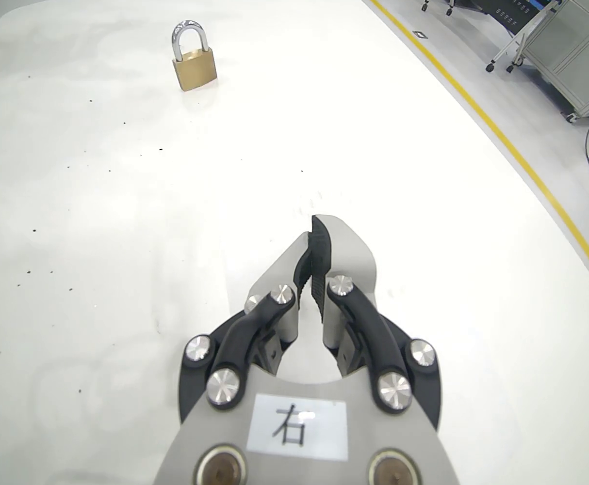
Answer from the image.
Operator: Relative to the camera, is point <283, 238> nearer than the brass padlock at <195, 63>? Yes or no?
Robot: Yes
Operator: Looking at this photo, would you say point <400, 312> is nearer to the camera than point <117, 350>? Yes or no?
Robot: No
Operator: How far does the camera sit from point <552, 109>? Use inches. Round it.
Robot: 67 in
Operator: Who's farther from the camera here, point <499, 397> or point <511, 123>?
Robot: Point <511, 123>
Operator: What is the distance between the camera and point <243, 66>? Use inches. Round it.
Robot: 11 in
